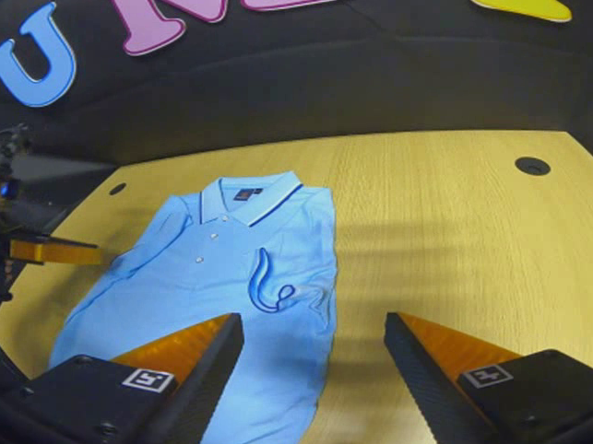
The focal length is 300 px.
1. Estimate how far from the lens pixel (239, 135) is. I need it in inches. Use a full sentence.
The camera sees pixel (239, 135) at a depth of 23.3 inches.
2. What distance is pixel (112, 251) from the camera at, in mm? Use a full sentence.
The depth of pixel (112, 251) is 472 millimeters.
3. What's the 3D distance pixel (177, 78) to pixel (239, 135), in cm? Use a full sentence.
The actual distance between pixel (177, 78) and pixel (239, 135) is close to 19.3 centimeters.
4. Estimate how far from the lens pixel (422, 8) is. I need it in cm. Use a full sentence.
Pixel (422, 8) appears at a camera distance of 29.5 centimeters.
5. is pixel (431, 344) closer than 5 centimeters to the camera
No.
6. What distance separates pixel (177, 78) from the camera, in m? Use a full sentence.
Measured from the camera, pixel (177, 78) is 0.464 meters away.
